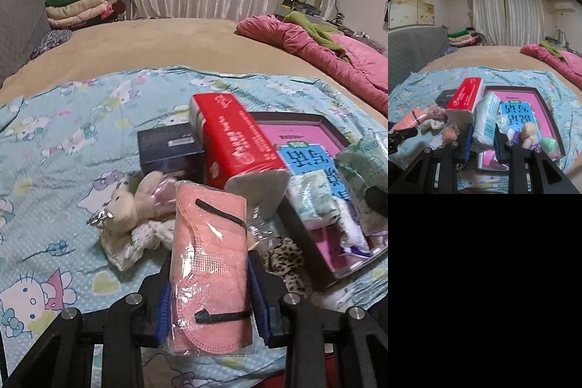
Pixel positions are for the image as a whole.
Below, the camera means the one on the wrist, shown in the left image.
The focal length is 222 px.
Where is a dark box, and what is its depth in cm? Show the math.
Pixel: (169, 154)
Endpoints: (139, 158), (203, 151)
Size in the image = sqrt((203 - 139)^2 + (158 - 151)^2) = 64 px
Physical size: about 7.3 cm
Distance from the camera = focal length * physical size / size in the image = 222 * 7.3 / 64 = 25.3 cm
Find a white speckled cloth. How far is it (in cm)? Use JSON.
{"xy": [141, 240], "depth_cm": 20.1}
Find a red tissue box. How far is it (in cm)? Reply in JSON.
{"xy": [234, 142], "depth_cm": 23.1}
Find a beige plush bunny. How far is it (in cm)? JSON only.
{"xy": [132, 203], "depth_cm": 20.4}
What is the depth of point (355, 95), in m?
0.682
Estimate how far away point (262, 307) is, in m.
0.077
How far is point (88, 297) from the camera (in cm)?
18.4
